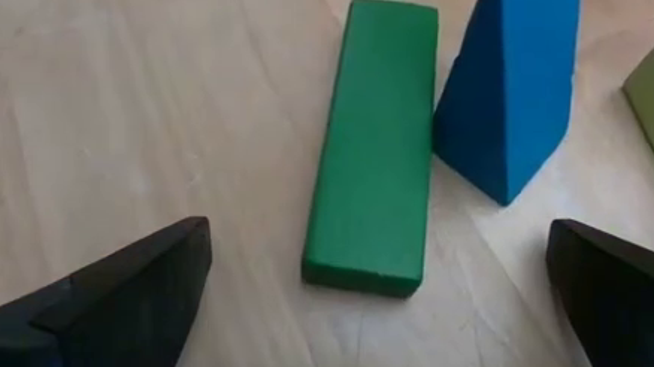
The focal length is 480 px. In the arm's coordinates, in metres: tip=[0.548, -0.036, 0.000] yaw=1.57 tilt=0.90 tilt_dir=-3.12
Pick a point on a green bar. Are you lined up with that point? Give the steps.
Green bar: at (375, 142)
Going straight down, the gripper lands at: (379, 232)
Offset right in the picture ~ -0.001 m
Offset up in the picture ~ 0.016 m
Picture right, in the arm's axes = (cos(yaw), sin(yaw)) = (cos(1.57), sin(1.57)) = (0.001, 1.000)
Picture up, in the arm's axes = (-sin(yaw), cos(yaw)) = (-1.000, 0.001)
Move = offset right * picture right + offset up * picture up = -0.001 * (0.001, 1.000) + 0.016 * (-1.000, 0.001) = (-0.016, -0.001) m
Goal = tip + move = (0.548, -0.036) + (-0.016, -0.001) = (0.532, -0.037) m
Length of the move = sqrt((-0.016)**2 + (-0.001)**2) = 0.016 m
Lined up (within 0.02 m)? 0.016 < 0.02, so yes
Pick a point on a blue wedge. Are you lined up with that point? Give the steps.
Blue wedge: at (518, 60)
Going straight down, the gripper lands at: (379, 232)
Offset right in the picture ~ 0.026 m
Offset up in the picture ~ 0.022 m
Picture right, in the arm's axes = (cos(yaw), sin(yaw)) = (cos(1.57), sin(1.57)) = (0.001, 1.000)
Picture up, in the arm's axes = (-sin(yaw), cos(yaw)) = (-1.000, 0.001)
Move = offset right * picture right + offset up * picture up = 0.026 * (0.001, 1.000) + 0.022 * (-1.000, 0.001) = (-0.022, 0.026) m
Goal = tip + move = (0.548, -0.036) + (-0.022, 0.026) = (0.526, -0.010) m
Length of the move = sqrt((-0.022)**2 + 0.026**2) = 0.034 m
Lined up (within 0.02 m)? 0.034 >= 0.02, so no
